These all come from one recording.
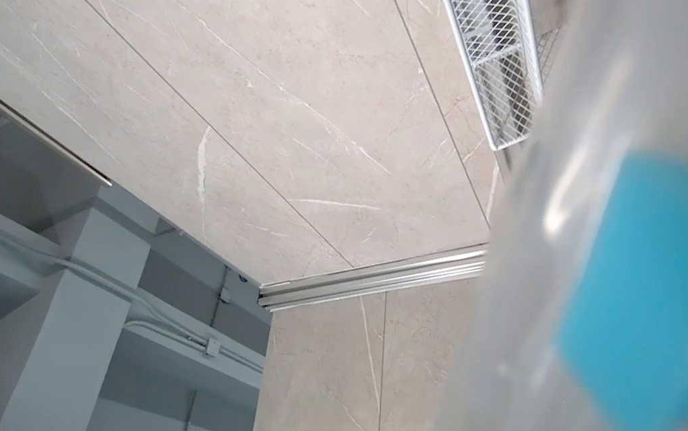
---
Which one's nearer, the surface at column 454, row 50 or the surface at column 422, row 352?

The surface at column 454, row 50.

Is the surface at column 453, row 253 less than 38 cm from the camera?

no

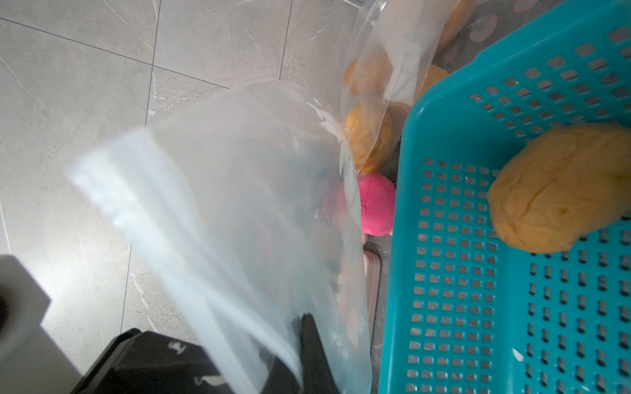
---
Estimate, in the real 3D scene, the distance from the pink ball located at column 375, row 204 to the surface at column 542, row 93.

Around 19.6 cm.

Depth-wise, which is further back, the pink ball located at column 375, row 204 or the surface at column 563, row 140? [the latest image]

The pink ball located at column 375, row 204 is more distant.

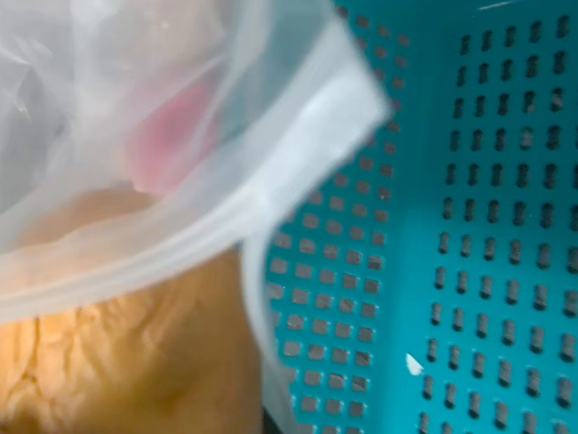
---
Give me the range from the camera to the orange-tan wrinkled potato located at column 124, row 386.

6.9 cm or so.

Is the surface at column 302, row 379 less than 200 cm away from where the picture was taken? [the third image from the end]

yes

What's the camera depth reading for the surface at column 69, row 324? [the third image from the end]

164.7 cm or so.

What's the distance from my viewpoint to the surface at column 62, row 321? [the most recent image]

The camera is 7.0 cm from the surface at column 62, row 321.

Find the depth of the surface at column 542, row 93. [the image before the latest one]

14.1 cm or so.

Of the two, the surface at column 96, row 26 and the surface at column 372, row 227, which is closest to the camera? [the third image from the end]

The closer one is the surface at column 96, row 26.

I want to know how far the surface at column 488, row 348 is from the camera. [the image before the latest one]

It's roughly 19.3 cm from the lens.

